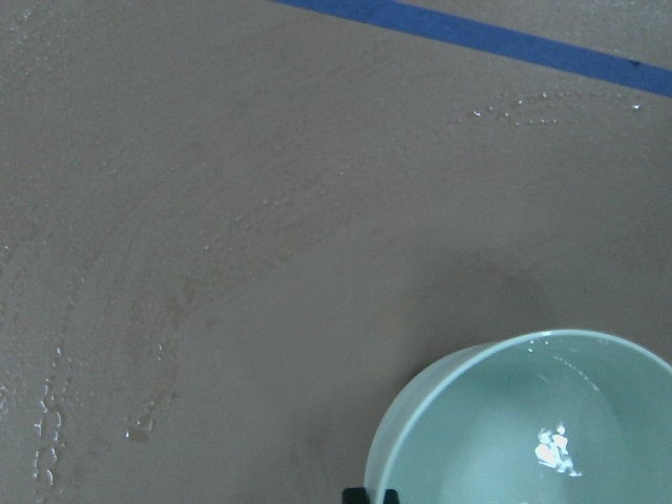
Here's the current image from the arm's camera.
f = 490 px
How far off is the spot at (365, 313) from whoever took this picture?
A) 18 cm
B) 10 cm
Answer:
A
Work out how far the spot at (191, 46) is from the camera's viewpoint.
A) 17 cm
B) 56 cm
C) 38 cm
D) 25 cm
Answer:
A
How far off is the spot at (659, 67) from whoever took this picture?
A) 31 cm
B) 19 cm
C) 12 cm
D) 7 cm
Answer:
B
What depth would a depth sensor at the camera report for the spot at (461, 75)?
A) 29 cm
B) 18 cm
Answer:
B
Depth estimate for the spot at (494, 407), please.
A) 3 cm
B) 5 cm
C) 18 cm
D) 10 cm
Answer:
C
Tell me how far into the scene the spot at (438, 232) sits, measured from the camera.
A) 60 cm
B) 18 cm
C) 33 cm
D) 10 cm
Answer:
B
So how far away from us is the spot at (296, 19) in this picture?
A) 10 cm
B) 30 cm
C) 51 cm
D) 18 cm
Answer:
D
